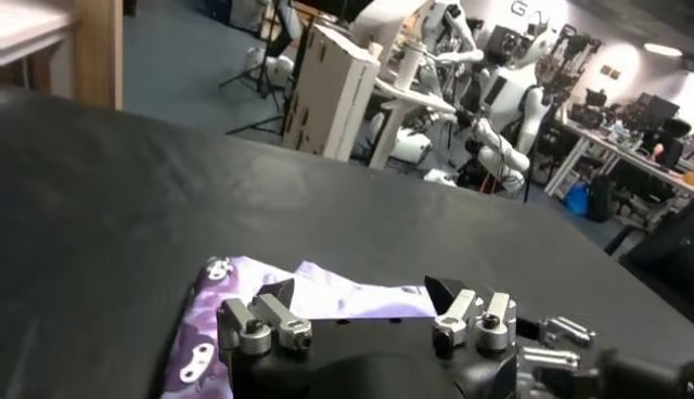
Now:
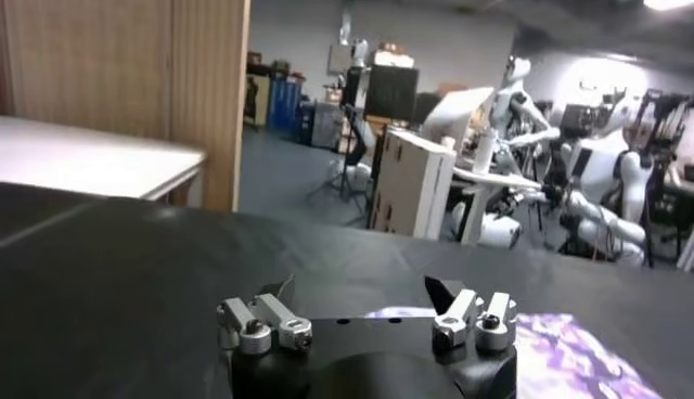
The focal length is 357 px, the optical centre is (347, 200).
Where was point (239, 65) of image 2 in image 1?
out of view
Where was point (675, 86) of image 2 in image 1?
[588, 25]
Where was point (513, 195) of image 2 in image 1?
[429, 114]
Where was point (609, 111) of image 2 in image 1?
[530, 42]
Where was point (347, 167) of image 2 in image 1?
[267, 58]
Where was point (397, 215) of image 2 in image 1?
[312, 122]
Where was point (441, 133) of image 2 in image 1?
[370, 37]
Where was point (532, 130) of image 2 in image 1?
[459, 49]
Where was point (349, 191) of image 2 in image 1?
[268, 85]
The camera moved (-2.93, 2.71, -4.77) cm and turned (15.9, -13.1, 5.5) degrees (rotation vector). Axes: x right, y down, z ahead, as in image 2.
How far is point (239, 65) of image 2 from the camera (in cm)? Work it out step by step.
In image 1: out of view, so can't triangulate
Estimated depth ≈ 101.7 cm
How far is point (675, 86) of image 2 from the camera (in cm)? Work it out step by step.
In image 1: (588, 25)
Lens distortion: small
Corrected for the turn = (588, 25) rotated by (-15.9, 13.1, -5.5) degrees = (676, 88)
Parallax in y = 88 − 86 = 2 px, too small to triangulate
Estimated depth ≈ 620.8 cm
